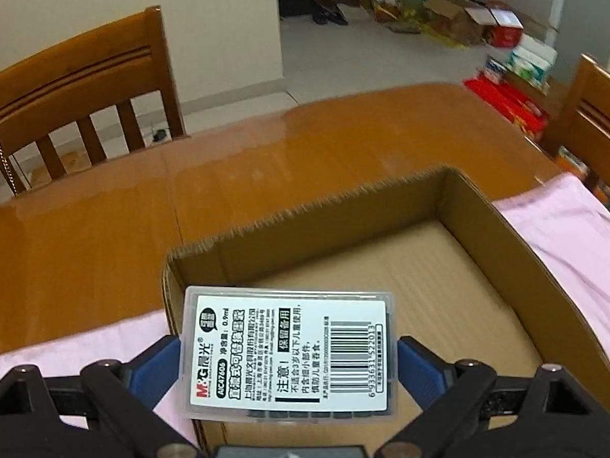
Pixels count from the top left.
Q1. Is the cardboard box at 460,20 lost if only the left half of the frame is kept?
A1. yes

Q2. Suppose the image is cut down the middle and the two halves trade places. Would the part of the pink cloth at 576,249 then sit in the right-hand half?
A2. no

